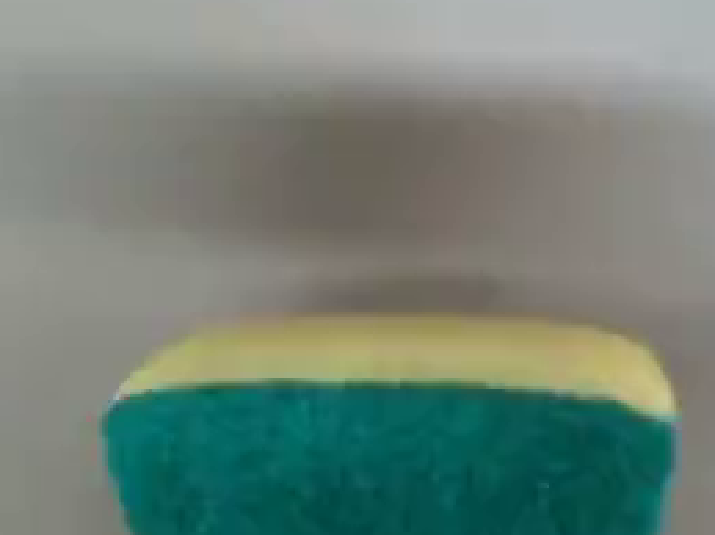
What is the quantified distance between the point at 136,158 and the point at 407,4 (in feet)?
0.210

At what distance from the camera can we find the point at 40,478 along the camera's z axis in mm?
246

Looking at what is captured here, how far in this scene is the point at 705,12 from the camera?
20.4cm

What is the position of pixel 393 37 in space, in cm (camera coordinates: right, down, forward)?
(0.8, -4.5, 21.4)

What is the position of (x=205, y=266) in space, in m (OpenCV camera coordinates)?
(-0.031, 0.000, 0.230)

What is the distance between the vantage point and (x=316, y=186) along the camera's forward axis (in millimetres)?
223

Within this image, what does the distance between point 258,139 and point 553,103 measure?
2.37 inches

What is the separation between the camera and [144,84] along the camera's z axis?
224mm

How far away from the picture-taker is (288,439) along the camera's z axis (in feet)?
0.394

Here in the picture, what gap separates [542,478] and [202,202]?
0.127 meters

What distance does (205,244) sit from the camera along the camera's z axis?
0.229m

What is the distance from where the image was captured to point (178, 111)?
0.224 meters

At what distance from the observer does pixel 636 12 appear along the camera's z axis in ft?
0.676

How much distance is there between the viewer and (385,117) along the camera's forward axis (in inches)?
8.57

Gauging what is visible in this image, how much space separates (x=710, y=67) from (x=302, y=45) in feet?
0.265

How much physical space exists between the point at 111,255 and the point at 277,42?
0.057 metres

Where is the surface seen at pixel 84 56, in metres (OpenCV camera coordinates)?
(-0.054, -0.042, 0.224)
